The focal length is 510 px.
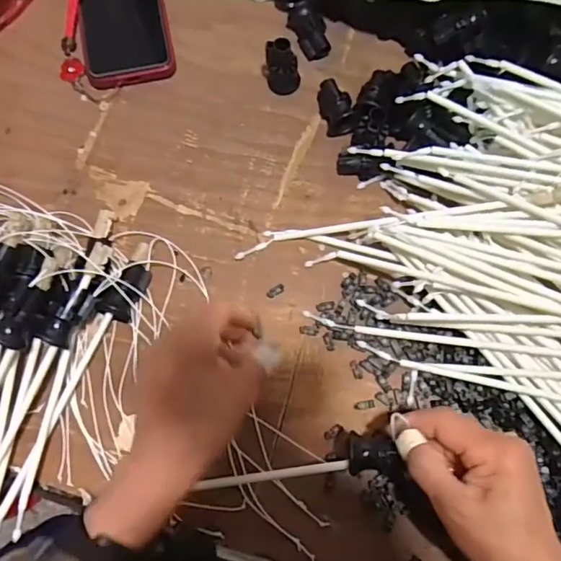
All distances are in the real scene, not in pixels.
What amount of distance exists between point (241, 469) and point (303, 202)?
0.736 ft

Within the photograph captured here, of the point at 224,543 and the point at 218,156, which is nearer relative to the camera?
the point at 224,543

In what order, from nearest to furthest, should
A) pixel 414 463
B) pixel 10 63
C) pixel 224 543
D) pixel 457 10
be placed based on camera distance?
pixel 414 463, pixel 224 543, pixel 457 10, pixel 10 63

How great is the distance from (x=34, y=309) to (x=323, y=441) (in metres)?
0.23

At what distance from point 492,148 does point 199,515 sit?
36.2cm

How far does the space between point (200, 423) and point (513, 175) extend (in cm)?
29.2

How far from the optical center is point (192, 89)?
1.526ft

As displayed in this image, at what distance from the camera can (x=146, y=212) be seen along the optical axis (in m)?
0.44

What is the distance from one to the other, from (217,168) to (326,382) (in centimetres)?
20.8

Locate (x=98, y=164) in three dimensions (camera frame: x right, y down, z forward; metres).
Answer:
(-0.161, -0.102, 0.447)

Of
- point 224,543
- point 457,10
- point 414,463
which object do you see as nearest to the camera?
point 414,463

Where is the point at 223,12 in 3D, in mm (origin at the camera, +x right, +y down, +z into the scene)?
(-54, -254, 480)

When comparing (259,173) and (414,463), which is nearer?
(414,463)

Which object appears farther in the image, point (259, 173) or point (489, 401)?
point (259, 173)

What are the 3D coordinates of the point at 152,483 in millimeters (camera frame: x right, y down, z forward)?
(-73, 116, 289)

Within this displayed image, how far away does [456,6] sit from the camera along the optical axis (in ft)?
1.39

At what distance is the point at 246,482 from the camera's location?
377 mm

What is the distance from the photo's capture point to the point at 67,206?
0.44 m

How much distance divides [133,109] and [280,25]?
0.16m

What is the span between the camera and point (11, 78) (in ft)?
1.54

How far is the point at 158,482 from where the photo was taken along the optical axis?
29.0 centimetres

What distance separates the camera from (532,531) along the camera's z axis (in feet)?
0.90

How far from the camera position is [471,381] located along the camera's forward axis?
388mm
